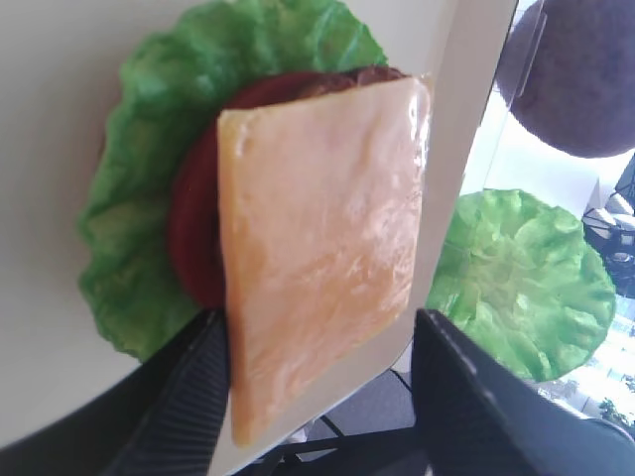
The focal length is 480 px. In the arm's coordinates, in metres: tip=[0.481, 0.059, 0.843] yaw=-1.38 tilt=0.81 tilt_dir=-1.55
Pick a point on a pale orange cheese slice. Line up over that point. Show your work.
Pale orange cheese slice: pixel (320, 173)
Spot straight below the gripper: (297, 313)
Offset right in the image ≈ 0.010 m
Offset up in the image ≈ 0.036 m
Image right, in the arm's axes = (cos(yaw), sin(yaw)) = (cos(-1.38), sin(-1.38)) = (0.190, -0.982)
Image up, in the arm's axes = (-sin(yaw), cos(yaw)) = (0.982, 0.190)
Move = offset right · image right + offset up · image up = 0.010 · (0.190, -0.982) + 0.036 · (0.982, 0.190) = (0.037, -0.003) m
Goal = tip + move = (0.481, 0.059) + (0.037, -0.003) = (0.518, 0.056) m
Length of the move = √(0.037² + (-0.003)²) = 0.037 m
Already lined up (within 0.02 m)? 0.037 ≥ 0.02, so no
